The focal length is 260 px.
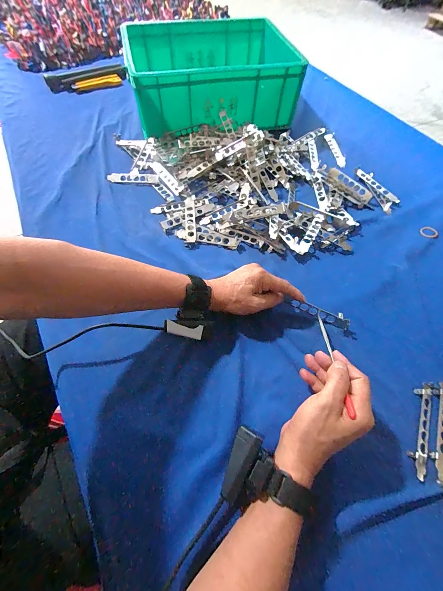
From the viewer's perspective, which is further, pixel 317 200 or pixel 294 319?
pixel 317 200

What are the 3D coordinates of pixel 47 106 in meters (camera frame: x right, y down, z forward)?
(-0.504, -0.549, 0.755)

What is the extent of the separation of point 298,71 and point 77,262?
0.682 meters

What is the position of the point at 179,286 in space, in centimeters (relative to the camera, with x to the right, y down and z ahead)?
(-5.6, -1.2, 34.7)

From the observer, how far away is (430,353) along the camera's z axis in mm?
401

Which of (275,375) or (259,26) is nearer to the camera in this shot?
(275,375)

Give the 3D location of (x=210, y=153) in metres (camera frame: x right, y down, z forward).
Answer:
(-0.026, -0.328, 0.599)

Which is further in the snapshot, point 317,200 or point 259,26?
point 259,26

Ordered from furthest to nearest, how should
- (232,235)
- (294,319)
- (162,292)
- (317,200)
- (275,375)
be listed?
(317,200) → (232,235) → (294,319) → (275,375) → (162,292)

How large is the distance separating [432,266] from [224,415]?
1.553 ft

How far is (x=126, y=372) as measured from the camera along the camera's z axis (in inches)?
14.92

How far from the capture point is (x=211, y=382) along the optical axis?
37.3 cm

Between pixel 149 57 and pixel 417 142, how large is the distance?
2.593 ft

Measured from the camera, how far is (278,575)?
0.229 metres

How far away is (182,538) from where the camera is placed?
0.896ft

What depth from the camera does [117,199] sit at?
568 millimetres

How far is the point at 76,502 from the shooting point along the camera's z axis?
37.7 centimetres

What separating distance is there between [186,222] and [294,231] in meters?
0.214

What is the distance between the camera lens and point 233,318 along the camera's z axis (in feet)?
1.333

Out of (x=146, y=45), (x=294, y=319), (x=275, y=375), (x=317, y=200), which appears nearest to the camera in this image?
(x=275, y=375)

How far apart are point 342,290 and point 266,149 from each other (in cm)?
35.9

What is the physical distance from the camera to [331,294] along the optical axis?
0.454 metres

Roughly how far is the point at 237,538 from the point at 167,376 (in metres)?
0.197
